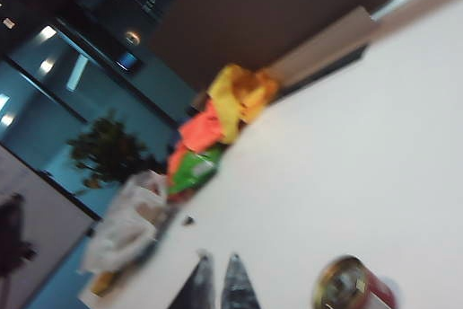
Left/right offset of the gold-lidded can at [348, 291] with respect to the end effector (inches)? right: 3
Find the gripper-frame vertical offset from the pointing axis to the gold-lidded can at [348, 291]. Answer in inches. down: 8
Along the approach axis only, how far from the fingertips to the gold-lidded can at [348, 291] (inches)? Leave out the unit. 5
